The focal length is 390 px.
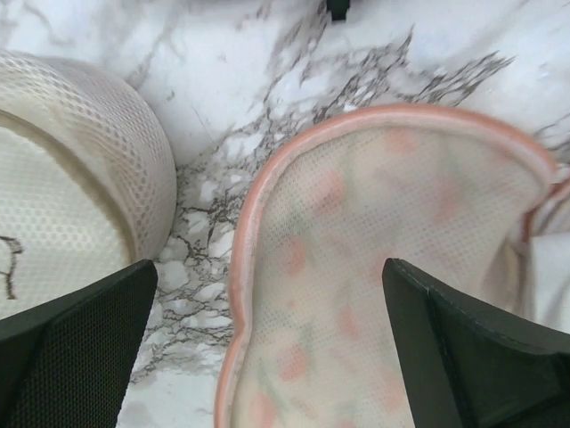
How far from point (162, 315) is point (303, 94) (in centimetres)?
19.1

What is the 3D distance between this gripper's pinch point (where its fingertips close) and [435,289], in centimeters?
6.4

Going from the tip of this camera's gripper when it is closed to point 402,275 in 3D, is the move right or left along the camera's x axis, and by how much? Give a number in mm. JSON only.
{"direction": "right", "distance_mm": 45}

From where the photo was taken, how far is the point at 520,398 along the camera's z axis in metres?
0.063

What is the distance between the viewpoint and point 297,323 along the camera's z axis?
0.863 ft

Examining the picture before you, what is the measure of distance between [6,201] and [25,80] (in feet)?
0.206

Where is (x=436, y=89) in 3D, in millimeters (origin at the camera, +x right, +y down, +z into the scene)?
(89, -73, 226)

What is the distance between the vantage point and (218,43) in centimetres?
26.0

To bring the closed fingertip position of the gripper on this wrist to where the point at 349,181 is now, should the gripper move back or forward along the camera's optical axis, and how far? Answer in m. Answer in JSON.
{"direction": "forward", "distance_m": 0.096}

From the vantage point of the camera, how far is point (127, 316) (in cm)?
12.1

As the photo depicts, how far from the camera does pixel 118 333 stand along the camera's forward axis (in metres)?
0.114

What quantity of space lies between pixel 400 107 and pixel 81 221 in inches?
7.40

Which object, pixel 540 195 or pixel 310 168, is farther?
pixel 310 168

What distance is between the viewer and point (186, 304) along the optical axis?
286mm

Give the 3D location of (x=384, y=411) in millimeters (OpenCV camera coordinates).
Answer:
(66, 131, 252)

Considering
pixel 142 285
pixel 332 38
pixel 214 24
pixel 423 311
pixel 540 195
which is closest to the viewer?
pixel 423 311

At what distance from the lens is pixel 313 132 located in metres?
0.243

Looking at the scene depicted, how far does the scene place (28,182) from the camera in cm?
18.9

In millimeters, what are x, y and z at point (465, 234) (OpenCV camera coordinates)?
(106, 12, 225)

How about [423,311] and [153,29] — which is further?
[153,29]

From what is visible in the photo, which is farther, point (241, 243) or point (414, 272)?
point (241, 243)

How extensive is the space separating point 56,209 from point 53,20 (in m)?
0.186

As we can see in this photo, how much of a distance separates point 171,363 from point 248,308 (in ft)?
0.267

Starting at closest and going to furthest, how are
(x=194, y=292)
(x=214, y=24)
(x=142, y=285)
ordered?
(x=142, y=285), (x=214, y=24), (x=194, y=292)

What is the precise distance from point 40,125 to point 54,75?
3.9cm

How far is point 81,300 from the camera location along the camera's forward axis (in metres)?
0.098

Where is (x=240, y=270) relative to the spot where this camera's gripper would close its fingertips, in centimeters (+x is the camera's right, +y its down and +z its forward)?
(-2.5, 1.9, 12.2)
